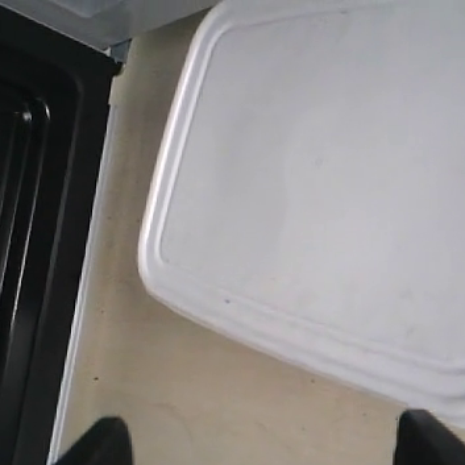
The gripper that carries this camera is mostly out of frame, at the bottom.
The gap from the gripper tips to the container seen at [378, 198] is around 4.6 inches.
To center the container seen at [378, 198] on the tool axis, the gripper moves 1.6 inches right and 1.0 inches up.
